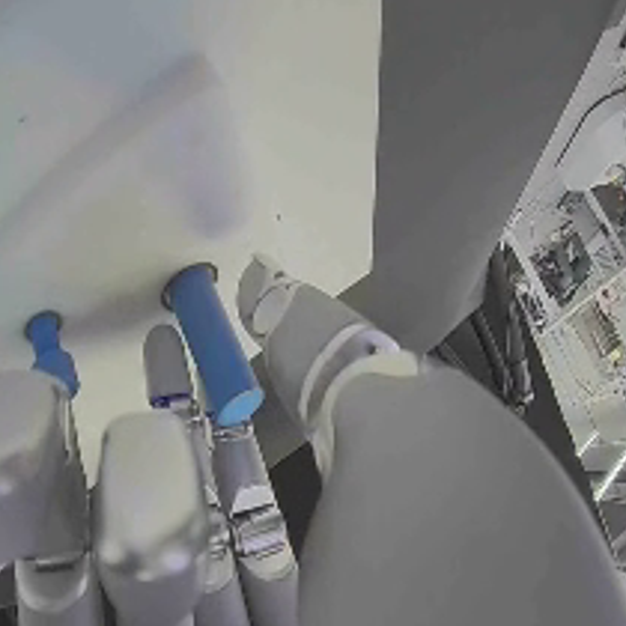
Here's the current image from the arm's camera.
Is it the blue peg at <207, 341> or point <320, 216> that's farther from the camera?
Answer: point <320, 216>
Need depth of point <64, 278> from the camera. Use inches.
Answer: 4.1
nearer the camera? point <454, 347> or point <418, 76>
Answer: point <418, 76>
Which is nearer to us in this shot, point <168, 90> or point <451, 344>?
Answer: point <168, 90>
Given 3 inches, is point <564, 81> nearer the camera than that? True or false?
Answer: False.
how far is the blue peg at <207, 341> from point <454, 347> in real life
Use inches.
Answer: 24.5
